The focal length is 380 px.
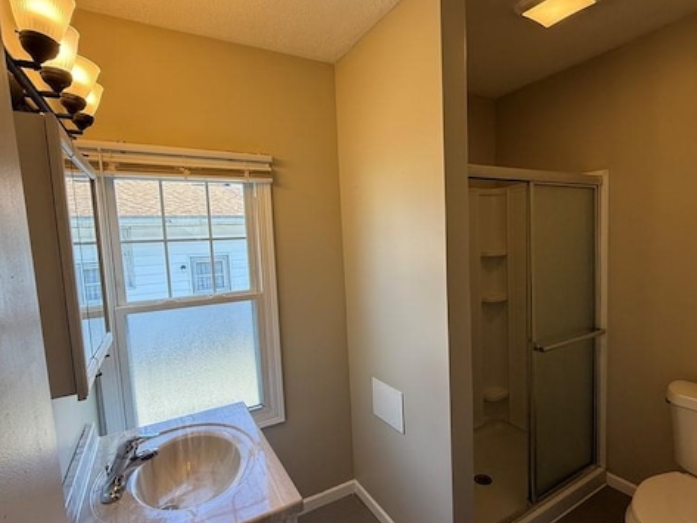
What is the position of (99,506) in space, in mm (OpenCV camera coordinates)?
(-736, 736, 1201)

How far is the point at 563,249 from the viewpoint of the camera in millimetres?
2058

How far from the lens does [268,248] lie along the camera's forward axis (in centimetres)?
207

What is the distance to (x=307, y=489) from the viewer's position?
222cm

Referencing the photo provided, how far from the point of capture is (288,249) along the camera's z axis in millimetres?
2136

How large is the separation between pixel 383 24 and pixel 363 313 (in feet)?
4.67

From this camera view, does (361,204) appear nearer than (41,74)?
No

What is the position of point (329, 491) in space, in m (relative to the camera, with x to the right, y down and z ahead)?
(-0.10, 1.39, 2.27)

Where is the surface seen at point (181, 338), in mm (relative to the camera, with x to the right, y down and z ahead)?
(-816, 387, 1986)

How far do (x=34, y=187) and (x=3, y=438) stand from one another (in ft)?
1.96

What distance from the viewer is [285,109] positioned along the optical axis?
2104 mm

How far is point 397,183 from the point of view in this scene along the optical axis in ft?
5.72

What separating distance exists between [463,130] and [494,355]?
1720 mm

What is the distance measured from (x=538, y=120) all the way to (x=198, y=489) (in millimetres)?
2741

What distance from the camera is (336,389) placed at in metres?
2.30

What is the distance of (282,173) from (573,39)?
167 cm

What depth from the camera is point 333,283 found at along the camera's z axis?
227cm

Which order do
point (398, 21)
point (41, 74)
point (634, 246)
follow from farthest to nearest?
point (634, 246) > point (398, 21) > point (41, 74)

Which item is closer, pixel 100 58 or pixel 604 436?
pixel 100 58

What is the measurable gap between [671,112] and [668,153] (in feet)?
0.65

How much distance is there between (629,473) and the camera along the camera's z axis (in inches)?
79.7

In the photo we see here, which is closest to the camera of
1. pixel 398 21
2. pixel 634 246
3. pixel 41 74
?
pixel 41 74
